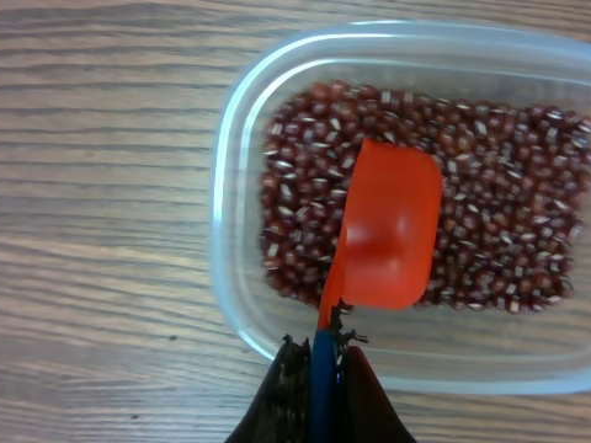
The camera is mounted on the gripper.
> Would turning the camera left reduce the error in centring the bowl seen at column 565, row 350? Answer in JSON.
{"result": "no"}
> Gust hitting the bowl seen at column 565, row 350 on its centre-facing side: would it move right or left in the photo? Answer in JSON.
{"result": "right"}
